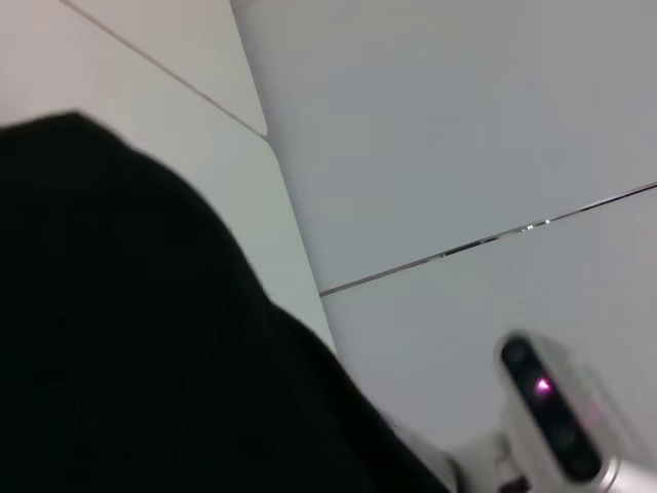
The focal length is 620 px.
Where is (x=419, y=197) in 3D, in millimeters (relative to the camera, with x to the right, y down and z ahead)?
(109, -59, 694)

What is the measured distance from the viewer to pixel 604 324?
0.637m

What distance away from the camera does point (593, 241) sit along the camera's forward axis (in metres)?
0.642

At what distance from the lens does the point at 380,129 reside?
708 millimetres

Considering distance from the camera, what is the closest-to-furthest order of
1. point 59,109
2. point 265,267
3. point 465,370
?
point 59,109, point 265,267, point 465,370

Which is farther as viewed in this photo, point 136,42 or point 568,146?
point 568,146

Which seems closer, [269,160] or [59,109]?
[59,109]

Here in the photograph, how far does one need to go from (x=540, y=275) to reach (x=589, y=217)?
76 millimetres

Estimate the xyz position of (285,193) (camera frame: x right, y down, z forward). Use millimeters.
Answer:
(-41, -66, 720)

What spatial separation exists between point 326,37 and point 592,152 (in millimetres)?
319

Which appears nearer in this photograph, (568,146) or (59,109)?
(59,109)

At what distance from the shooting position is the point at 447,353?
684 millimetres

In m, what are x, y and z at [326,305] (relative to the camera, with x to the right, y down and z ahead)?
(0.006, 0.064, 0.717)

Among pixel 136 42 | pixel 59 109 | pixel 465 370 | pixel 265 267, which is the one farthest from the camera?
pixel 465 370

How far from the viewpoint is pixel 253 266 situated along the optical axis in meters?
0.548

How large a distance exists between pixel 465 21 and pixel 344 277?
31.0cm

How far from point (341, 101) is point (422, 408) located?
1.176ft

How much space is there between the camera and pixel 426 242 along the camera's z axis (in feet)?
2.268

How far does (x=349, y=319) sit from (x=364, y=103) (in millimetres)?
248

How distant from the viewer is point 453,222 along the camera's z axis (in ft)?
2.240

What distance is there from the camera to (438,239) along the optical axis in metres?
0.687

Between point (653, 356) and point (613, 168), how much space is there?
0.627 ft

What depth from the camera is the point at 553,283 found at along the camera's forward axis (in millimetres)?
652
